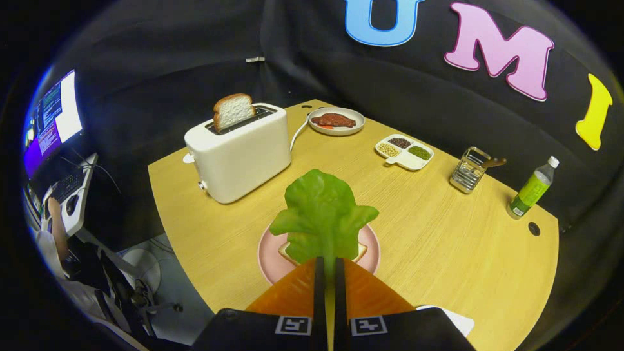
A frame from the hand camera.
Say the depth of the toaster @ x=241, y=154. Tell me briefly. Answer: About 15.2 inches.
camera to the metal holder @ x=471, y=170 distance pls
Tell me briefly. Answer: Looks like 16.7 inches.
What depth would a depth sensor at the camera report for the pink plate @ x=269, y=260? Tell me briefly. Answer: 11.8 inches from the camera.
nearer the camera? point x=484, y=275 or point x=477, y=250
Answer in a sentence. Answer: Point x=484, y=275 sits closer.
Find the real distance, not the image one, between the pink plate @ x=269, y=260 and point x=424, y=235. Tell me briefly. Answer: Around 11.5 inches, point to point.
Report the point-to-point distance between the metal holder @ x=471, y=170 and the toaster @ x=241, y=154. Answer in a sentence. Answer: That's roughly 21.1 inches.
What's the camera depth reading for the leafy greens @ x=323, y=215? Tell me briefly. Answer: Depth: 6.8 inches.
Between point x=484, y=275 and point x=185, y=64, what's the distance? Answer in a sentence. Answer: They're about 51.0 inches apart.
